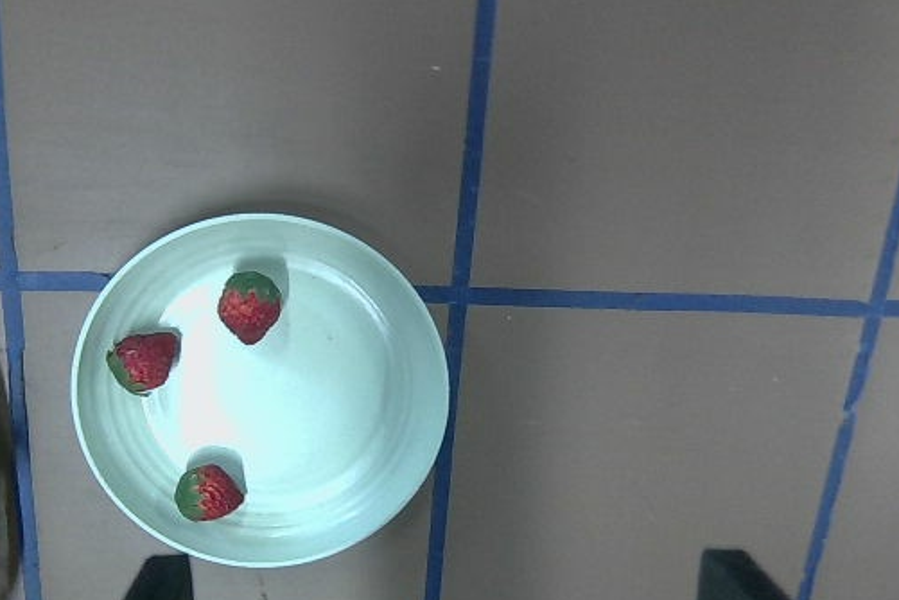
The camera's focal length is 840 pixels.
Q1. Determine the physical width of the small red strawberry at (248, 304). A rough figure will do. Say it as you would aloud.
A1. Three centimetres

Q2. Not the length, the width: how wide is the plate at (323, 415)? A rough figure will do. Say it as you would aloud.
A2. Twenty centimetres

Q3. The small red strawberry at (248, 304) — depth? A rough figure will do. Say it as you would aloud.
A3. Forty-two centimetres

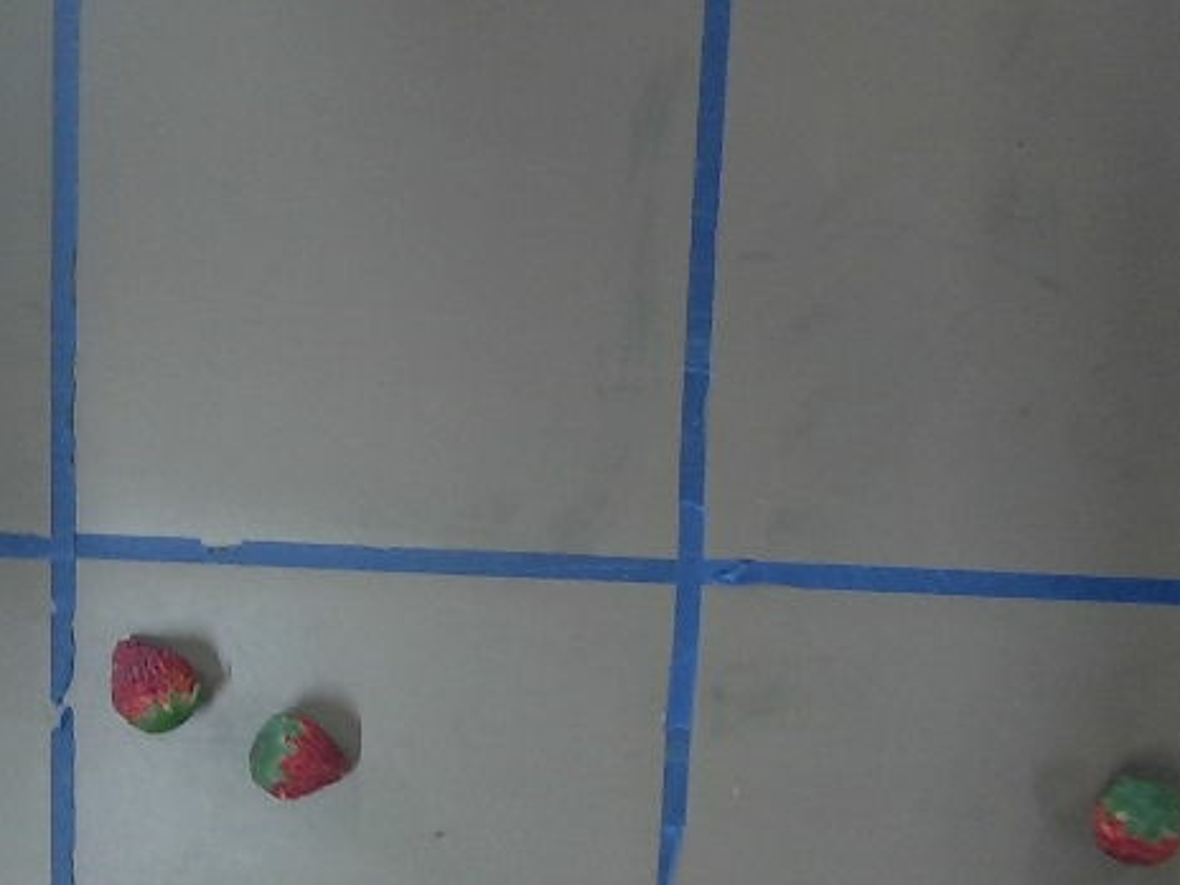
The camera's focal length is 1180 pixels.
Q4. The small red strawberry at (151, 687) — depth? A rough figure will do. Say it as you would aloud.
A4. Forty-four centimetres

